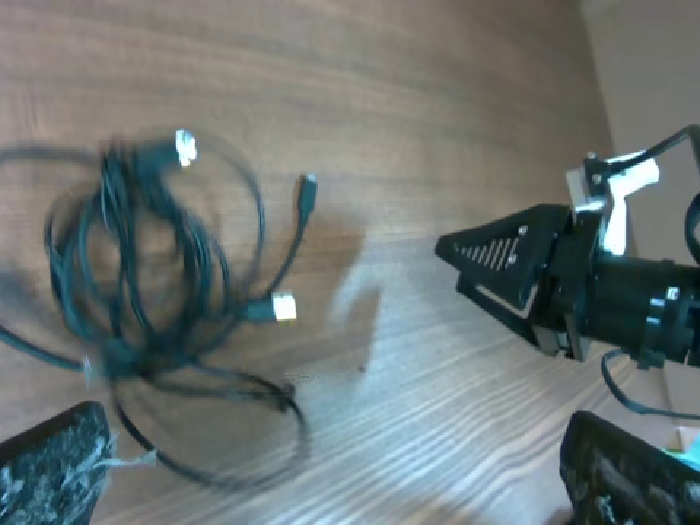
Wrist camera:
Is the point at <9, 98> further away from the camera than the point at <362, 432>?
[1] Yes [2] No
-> [2]
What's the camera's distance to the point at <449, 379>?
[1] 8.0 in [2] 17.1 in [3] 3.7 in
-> [2]
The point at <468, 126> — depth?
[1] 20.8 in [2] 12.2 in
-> [1]
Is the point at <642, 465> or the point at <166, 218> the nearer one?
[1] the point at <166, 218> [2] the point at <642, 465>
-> [2]
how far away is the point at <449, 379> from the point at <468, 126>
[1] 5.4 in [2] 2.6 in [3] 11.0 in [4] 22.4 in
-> [3]
